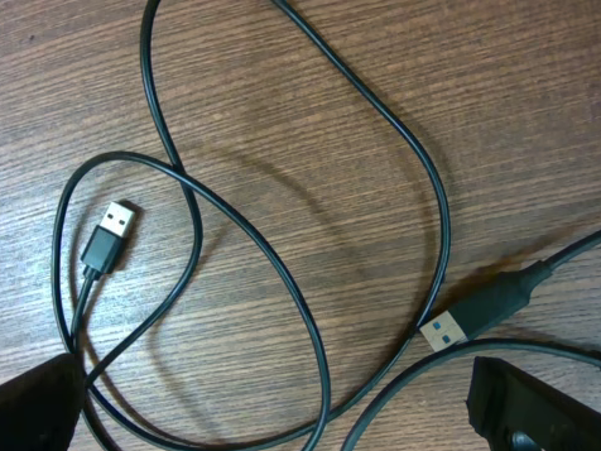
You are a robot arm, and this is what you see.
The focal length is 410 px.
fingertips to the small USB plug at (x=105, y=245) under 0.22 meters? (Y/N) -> Y
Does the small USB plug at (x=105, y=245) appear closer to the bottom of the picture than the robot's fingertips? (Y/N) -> N
